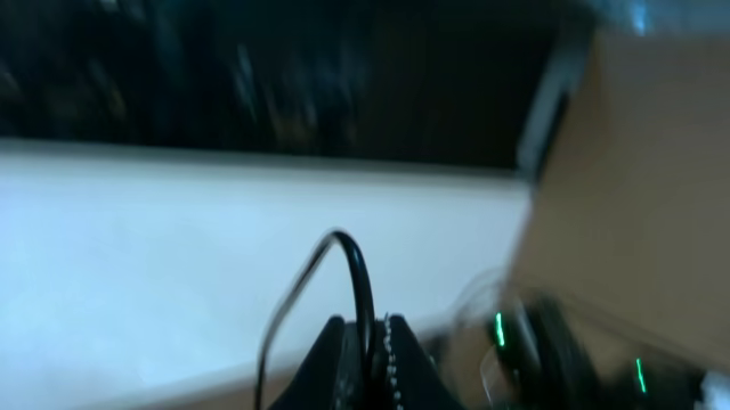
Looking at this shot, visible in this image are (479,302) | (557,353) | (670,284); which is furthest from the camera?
(479,302)

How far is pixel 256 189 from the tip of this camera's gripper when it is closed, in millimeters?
470

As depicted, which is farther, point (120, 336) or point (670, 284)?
point (670, 284)

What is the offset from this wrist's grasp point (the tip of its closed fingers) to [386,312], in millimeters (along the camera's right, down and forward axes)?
(41, 202, 720)

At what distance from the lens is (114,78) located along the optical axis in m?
0.458

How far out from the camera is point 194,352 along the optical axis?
588mm

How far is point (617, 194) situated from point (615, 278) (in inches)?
7.26

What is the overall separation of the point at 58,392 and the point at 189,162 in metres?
0.360

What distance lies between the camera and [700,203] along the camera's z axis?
0.685 meters

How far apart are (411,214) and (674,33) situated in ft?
1.981

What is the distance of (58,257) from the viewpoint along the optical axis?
0.435 metres

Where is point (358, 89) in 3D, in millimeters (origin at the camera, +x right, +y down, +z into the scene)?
(-16, -205, 654)

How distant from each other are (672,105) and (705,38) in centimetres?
11.9

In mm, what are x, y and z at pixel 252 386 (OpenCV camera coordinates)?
(-199, 314, 637)

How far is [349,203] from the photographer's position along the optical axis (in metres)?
0.639

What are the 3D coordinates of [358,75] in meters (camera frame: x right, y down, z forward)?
(-0.016, -0.226, 0.645)

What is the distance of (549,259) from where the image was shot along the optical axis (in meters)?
0.922

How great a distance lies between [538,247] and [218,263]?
2.521ft

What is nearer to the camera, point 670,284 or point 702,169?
point 702,169

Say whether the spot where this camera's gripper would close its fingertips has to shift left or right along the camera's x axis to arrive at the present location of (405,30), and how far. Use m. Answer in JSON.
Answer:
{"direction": "right", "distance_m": 0.069}

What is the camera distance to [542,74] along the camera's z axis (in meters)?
0.914

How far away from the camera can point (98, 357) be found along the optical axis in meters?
0.507

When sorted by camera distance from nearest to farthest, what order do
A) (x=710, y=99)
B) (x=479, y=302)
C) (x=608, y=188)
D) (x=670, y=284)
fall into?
(x=710, y=99) → (x=670, y=284) → (x=608, y=188) → (x=479, y=302)

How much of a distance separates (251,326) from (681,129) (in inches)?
34.23

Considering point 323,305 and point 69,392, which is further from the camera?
point 323,305

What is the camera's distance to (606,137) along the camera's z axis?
2.636ft

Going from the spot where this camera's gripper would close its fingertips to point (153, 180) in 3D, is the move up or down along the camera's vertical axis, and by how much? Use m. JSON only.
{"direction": "up", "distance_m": 0.065}
